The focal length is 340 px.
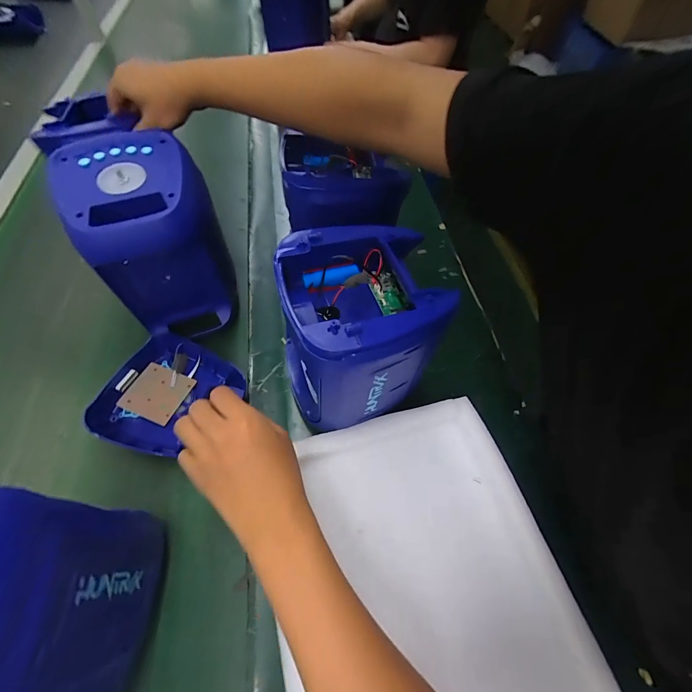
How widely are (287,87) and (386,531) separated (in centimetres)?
50.6

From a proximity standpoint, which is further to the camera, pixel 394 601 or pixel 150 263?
pixel 150 263

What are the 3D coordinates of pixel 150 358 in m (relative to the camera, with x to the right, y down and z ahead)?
(-0.297, 0.020, 0.524)

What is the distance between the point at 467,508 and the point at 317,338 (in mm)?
293

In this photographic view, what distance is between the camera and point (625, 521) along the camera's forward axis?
417 millimetres

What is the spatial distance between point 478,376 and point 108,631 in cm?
50.6

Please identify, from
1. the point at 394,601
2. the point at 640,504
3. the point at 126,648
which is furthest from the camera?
the point at 640,504

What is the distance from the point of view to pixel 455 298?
0.336 m

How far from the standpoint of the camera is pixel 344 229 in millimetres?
384

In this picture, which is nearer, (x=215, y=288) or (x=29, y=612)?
(x=29, y=612)

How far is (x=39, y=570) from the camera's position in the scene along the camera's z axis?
23.3 cm

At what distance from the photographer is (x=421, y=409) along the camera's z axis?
1.488ft

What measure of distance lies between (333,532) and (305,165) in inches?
19.95

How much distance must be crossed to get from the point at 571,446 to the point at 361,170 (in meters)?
0.489

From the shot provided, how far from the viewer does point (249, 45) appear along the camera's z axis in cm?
140.5

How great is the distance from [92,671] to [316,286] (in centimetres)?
38.4

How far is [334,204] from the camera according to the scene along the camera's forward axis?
0.444 meters

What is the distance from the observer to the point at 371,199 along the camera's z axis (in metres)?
0.443

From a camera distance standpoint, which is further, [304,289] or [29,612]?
[304,289]

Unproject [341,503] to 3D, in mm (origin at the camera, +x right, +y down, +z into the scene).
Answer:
(-6, 188, 412)

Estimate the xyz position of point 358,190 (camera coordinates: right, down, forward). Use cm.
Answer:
(1.5, -19.3, 42.7)

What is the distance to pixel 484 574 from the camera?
389 millimetres

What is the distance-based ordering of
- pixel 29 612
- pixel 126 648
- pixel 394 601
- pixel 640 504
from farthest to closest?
pixel 640 504 > pixel 394 601 > pixel 126 648 > pixel 29 612
